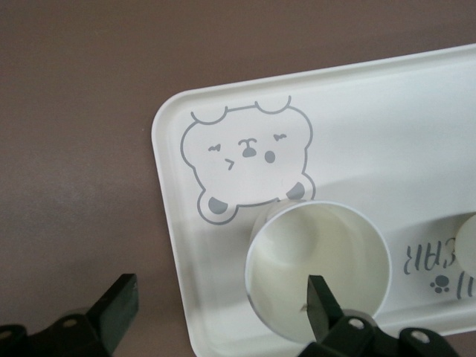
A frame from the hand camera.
Operator: The tray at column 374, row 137: left or right of the hand?
Robot: right
Operator: How should the jaws travel relative to themselves to get to the cup at column 301, row 238?
Robot: 5.9 centimeters to the right / 1.1 centimeters up / 6.8 centimeters forward
Operator: fingertips to the tray, forward component along the approach axis only?
Robot: 7.3 centimeters
